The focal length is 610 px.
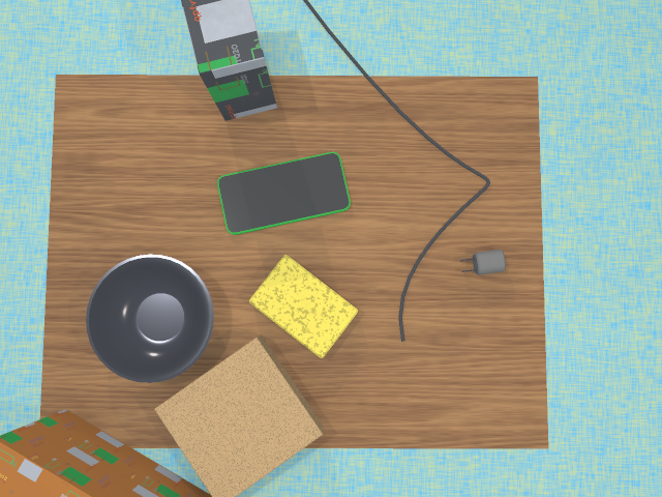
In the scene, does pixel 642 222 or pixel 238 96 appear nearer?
pixel 238 96

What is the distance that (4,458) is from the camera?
0.54 metres

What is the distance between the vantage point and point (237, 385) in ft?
2.11

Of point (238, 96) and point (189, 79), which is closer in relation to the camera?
point (238, 96)

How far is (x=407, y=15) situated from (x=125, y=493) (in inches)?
23.83

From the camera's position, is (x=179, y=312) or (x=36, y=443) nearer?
(x=36, y=443)

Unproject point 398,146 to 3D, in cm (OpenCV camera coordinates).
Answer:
(8.0, -12.0, 71.8)

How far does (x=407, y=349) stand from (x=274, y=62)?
0.37 meters

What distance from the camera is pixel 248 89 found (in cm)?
64.1

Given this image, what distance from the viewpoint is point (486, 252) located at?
686mm

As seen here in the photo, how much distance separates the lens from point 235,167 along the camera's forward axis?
0.71 m

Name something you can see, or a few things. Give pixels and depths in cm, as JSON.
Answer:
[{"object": "box", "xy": [230, 56], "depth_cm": 57.3}, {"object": "phone", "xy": [283, 193], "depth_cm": 70.3}, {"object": "bowl", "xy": [149, 318], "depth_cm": 69.4}, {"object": "plug", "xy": [487, 262], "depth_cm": 68.0}]

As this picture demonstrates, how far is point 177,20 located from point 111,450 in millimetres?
497

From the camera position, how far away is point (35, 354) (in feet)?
2.28

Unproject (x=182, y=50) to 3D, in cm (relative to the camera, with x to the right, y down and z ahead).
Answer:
(-17.7, -23.6, 72.8)

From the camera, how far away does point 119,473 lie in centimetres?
60.6

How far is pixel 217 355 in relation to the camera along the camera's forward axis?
69.4 centimetres

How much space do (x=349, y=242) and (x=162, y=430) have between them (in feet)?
0.98
